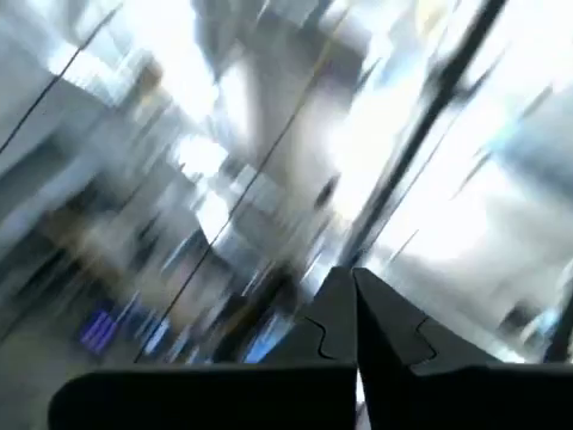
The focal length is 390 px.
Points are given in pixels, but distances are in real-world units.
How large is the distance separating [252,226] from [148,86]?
1.098m

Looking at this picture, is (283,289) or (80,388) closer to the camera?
(80,388)

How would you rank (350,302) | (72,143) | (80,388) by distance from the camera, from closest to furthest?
1. (80,388)
2. (350,302)
3. (72,143)

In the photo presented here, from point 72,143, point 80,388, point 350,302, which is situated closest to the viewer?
point 80,388

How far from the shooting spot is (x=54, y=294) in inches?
105.95

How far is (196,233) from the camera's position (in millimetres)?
2810

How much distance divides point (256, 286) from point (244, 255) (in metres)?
0.247

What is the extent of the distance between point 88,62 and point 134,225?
1.049 m

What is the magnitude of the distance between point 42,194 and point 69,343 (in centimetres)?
101.9

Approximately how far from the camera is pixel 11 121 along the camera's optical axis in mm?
2486

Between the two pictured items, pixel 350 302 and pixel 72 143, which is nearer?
pixel 350 302

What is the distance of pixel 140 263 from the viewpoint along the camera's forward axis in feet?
9.077

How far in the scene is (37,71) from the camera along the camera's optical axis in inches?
97.88

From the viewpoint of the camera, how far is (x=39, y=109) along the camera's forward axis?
2.564m

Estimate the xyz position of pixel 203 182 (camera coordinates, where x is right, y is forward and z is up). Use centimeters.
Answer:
(-57.7, 277.6, 23.0)

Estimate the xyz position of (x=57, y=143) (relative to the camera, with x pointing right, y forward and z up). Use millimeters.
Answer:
(-1476, 2613, 460)

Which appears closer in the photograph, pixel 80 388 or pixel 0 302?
pixel 80 388

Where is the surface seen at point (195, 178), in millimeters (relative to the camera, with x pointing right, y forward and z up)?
(-634, 2772, 254)

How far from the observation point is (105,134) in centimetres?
265.0

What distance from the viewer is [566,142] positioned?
152.7cm

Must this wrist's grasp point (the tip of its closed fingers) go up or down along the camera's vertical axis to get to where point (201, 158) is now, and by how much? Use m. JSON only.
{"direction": "up", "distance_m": 0.412}

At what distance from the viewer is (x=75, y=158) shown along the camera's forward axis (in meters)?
2.646

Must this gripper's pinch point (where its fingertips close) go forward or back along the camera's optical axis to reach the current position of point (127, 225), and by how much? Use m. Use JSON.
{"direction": "forward", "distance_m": 2.632}

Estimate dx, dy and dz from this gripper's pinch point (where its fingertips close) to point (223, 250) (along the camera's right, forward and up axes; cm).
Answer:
(-46.6, 273.2, -23.6)

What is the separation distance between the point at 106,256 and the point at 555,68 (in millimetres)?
2740

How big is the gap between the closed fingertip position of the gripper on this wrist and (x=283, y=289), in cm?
283.2

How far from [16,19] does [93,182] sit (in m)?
1.021
